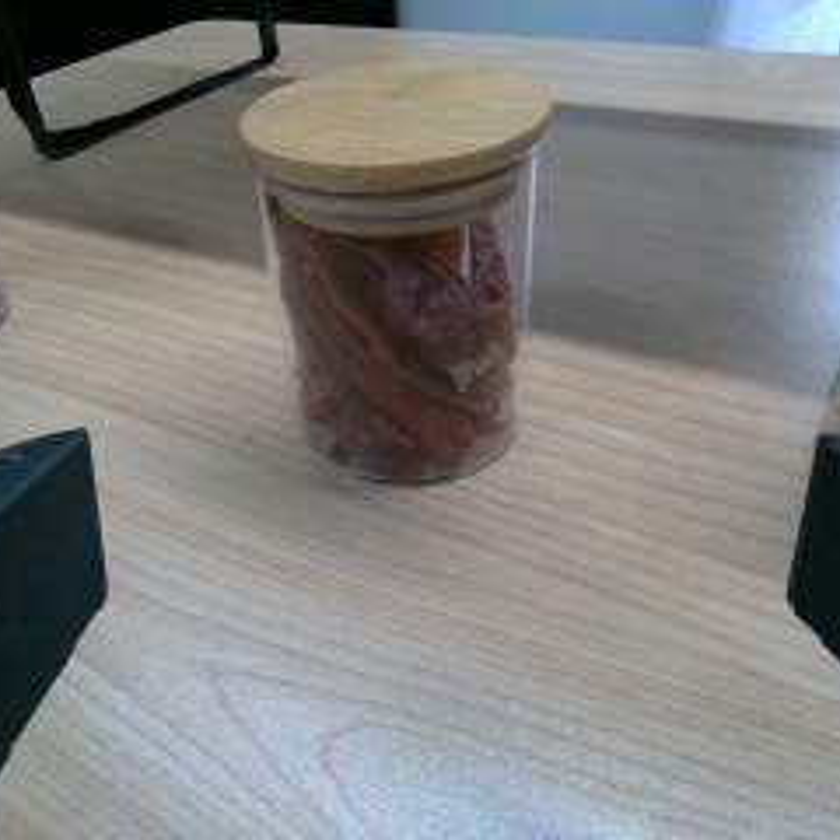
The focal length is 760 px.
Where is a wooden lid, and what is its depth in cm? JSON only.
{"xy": [407, 127], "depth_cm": 16.0}
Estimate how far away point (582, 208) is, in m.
0.320
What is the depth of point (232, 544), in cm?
18.3
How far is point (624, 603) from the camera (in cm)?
16.1
